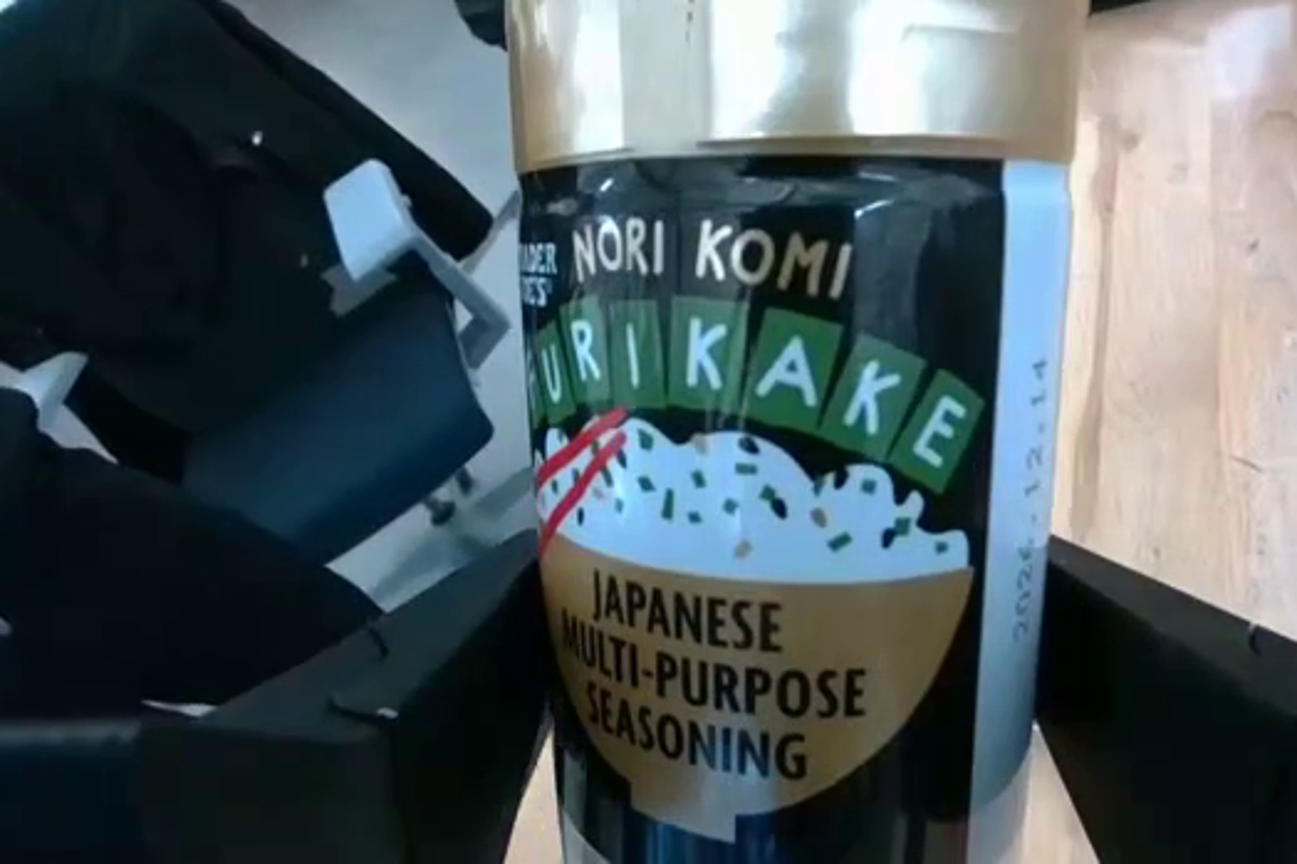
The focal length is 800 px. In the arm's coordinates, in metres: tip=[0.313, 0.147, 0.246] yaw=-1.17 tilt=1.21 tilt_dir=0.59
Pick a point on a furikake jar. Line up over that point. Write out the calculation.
Furikake jar: pixel (783, 444)
Where the gripper would land: (775, 559)
Error right in the image: about 0.015 m
Error up in the image: about -0.019 m (as if seen from straight overhead; perspective puts the point's pixel above the landing spot)
Image right, in the arm's axes = (cos(yaw), sin(yaw)) = (cos(-1.17), sin(-1.17)) = (0.390, -0.921)
Image up, in the arm's axes = (-sin(yaw), cos(yaw)) = (0.921, 0.390)
Move = error right * image right + error up * image up = 0.015 * (0.390, -0.921) + (-0.019) * (0.921, 0.390) = (-0.012, -0.021) m
New position = tip + move = (0.313, 0.147) + (-0.012, -0.021) = (0.301, 0.126) m
Distance to move = sqrt((-0.012)^2 + (-0.021)^2) = 0.024 m
Lined up before the move (within 0.02 m)? 0.024 >= 0.02, so no
